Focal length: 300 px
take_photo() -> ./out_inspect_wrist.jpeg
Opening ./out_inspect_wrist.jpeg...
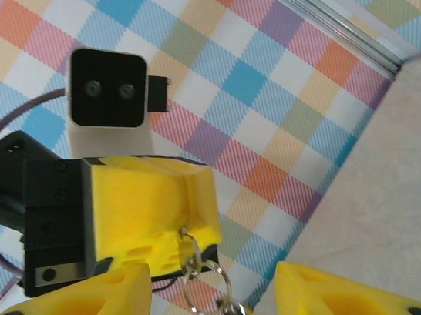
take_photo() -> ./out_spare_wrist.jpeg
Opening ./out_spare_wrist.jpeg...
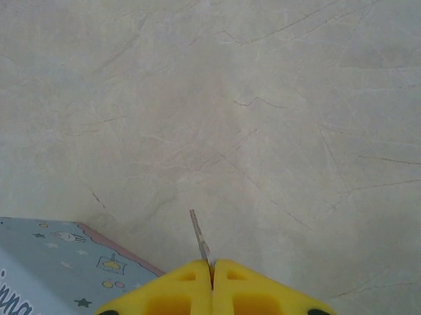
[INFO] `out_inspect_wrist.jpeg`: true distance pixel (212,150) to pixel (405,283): 47 cm
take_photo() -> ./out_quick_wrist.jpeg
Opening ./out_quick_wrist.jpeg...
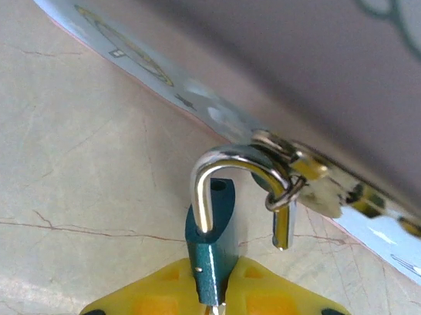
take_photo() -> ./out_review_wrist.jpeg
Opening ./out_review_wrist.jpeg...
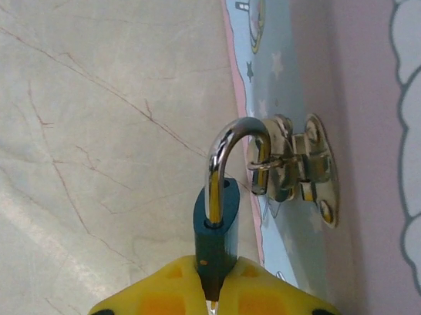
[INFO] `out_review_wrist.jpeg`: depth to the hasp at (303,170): 7 cm
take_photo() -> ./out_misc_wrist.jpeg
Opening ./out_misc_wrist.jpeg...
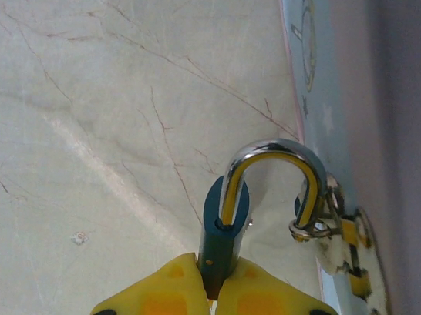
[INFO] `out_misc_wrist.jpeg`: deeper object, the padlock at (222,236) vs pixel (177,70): pixel (177,70)
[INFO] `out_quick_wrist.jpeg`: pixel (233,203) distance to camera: 8 cm
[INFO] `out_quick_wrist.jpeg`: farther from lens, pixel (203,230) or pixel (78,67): pixel (78,67)
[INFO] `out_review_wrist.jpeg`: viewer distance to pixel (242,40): 10 cm
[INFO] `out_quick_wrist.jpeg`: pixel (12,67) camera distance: 9 cm
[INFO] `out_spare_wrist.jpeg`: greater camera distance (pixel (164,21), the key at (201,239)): pixel (164,21)
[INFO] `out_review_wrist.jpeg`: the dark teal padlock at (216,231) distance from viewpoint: 7 cm
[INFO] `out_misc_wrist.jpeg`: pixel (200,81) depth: 11 cm
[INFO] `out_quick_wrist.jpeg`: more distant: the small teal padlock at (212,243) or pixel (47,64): pixel (47,64)
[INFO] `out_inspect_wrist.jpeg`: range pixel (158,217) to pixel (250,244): 71 cm
